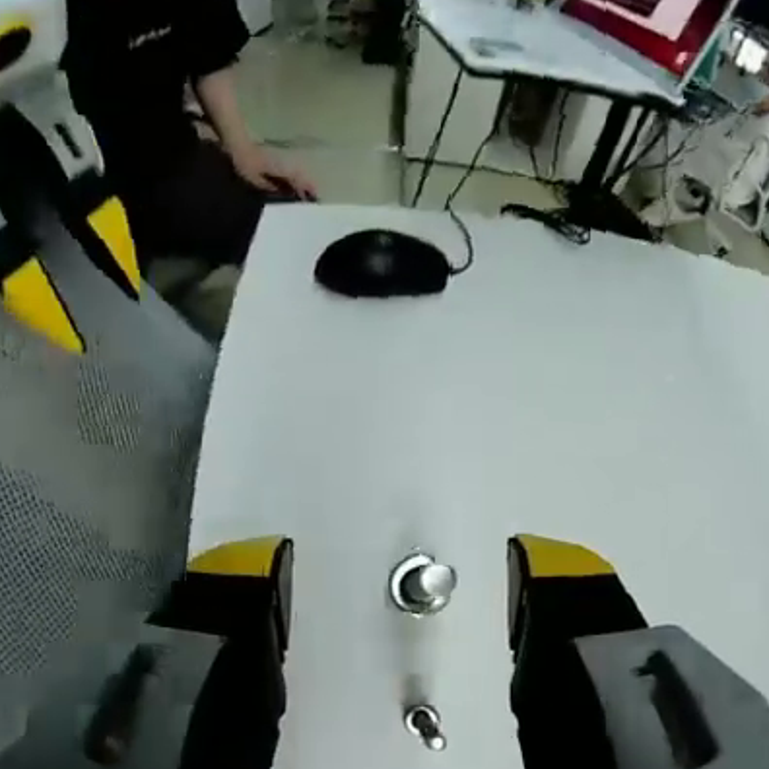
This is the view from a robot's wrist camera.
Prompt: The black mouse: how long? Tell me briefly.
Response: My estimate is 111 mm.

